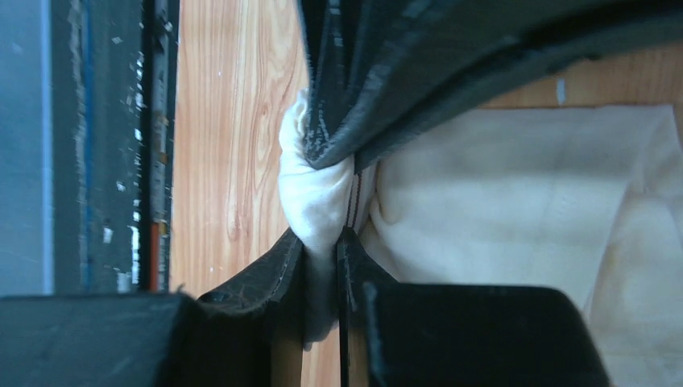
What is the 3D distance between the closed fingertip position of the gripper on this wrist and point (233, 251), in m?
0.08

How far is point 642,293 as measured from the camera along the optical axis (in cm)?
11.5

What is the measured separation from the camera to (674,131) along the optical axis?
110mm

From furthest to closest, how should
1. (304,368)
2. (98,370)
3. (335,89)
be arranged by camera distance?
1. (304,368)
2. (335,89)
3. (98,370)

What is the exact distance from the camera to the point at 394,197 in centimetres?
14.4

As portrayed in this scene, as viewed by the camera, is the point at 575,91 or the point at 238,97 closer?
the point at 575,91

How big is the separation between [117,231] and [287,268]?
0.22 metres

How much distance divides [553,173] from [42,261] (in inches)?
15.87

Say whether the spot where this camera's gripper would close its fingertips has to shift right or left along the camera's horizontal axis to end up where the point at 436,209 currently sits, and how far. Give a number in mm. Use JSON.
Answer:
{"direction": "right", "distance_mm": 45}

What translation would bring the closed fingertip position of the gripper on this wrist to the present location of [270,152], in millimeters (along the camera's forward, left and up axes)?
(39, 31, 39)

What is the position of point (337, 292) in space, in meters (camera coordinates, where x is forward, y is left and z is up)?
(0.117, 0.000, -0.034)

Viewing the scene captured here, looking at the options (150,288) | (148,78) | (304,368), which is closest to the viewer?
(304,368)

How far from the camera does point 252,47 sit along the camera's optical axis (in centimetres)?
19.0

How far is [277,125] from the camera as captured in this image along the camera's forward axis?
0.18 meters

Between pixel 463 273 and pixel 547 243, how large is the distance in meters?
0.03

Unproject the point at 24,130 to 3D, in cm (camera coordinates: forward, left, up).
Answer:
(31.4, 28.8, 5.6)

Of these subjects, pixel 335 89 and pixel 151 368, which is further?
pixel 335 89

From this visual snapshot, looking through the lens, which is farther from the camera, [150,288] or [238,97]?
[150,288]

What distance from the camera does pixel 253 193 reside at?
0.20 m

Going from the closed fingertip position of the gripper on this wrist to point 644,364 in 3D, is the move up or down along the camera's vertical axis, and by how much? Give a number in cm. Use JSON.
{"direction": "down", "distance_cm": 4.0}

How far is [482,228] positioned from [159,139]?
0.23 meters

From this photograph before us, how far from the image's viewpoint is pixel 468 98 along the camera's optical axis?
0.257 ft

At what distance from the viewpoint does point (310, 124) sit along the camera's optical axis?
0.377ft

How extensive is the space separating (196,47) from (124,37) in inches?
3.01

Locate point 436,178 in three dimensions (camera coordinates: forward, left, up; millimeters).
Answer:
(138, -40, 5)

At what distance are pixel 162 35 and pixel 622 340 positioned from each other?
0.29 meters

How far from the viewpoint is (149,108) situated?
0.801 ft
